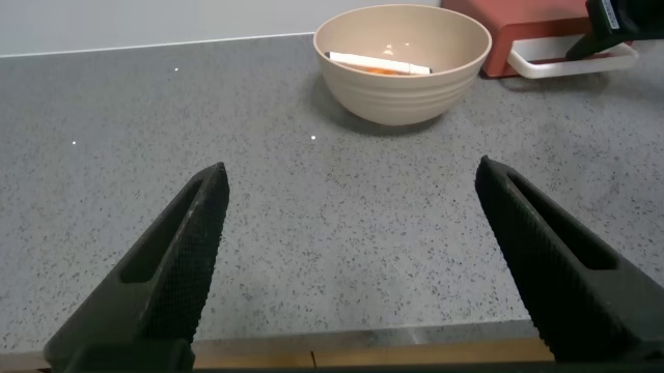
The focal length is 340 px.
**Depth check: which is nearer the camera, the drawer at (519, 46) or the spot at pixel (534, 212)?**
That would be the spot at pixel (534, 212).

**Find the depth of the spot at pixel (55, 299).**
27.9 centimetres, roughly.

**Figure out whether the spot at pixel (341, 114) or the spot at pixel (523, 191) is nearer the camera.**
I'd say the spot at pixel (523, 191).

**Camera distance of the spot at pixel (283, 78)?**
Looks like 52.1 centimetres.

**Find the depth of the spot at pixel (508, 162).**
Roughly 36.7 centimetres from the viewpoint.

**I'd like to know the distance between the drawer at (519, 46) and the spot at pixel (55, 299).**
My estimate is 59.0 centimetres.

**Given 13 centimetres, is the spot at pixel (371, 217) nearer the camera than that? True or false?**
False

